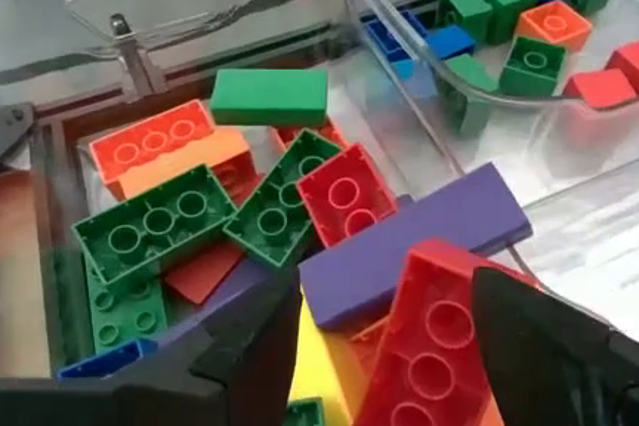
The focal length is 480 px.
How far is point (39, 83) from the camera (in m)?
0.297
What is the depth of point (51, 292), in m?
0.229
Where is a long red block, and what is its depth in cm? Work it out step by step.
Position in the image: (346, 195)
Opposite edges: (310, 214), (378, 176)
Size in pixels = √((378 - 310)² + (214 - 176)²) = 78 px
Actual size ≈ 3.1 cm
Depth = focal length · actual size / size in pixels = 480 · 3.1 / 78 = 19.1 cm
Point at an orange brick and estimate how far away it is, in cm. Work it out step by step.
Position in the image: (550, 22)
Opposite edges: (523, 13), (590, 33)
Size in pixels = √((590 - 523)² + (33 - 13)²) = 70 px
Actual size ≈ 4.2 cm
Depth = focal length · actual size / size in pixels = 480 · 4.2 / 70 = 28.8 cm
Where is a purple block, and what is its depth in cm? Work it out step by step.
Position in the image: (471, 215)
Opposite edges: (310, 305), (512, 196)
Size in pixels = √((512 - 310)² + (305 - 196)²) = 230 px
Actual size ≈ 7.4 cm
Depth = focal length · actual size / size in pixels = 480 · 7.4 / 230 = 15.4 cm
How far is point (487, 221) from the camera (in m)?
0.147
